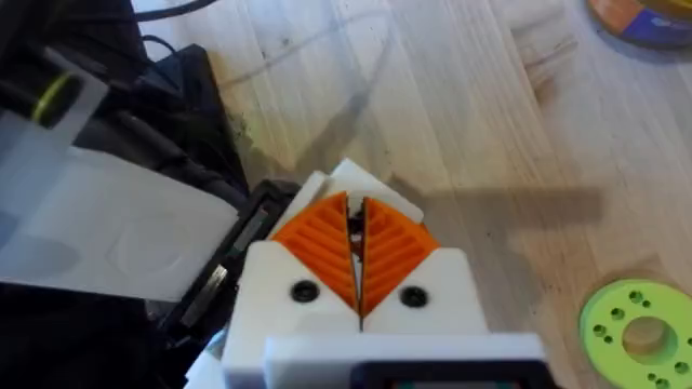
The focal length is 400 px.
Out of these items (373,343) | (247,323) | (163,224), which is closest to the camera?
(373,343)

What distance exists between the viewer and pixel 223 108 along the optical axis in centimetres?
42.1

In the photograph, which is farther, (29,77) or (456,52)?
(456,52)

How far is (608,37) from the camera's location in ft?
1.09

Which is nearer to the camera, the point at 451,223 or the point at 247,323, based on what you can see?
the point at 247,323

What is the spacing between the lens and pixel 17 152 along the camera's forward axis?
0.417 feet

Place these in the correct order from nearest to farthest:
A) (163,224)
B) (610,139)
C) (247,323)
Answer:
1. (247,323)
2. (163,224)
3. (610,139)

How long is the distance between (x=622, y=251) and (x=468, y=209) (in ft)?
0.42

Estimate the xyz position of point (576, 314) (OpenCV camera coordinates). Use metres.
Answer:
(0.193, 0.108, 0.338)

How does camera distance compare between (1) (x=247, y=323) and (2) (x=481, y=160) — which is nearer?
(1) (x=247, y=323)

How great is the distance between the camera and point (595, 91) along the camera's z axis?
333mm

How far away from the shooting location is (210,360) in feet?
0.71

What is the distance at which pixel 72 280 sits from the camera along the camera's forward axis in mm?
159

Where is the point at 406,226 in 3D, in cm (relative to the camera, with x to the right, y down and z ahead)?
(2.4, 1.6, 17.3)

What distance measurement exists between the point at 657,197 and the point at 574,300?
0.356 ft

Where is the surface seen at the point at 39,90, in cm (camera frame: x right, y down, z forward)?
(-8.9, -2.8, 11.3)

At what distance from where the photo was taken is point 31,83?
4.41 inches

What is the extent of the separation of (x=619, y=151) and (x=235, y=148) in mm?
356

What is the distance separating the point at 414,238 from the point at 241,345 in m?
0.08

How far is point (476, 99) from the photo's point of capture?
0.36 meters

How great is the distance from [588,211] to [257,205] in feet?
0.93

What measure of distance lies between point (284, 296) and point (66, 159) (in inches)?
3.59

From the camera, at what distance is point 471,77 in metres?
0.36
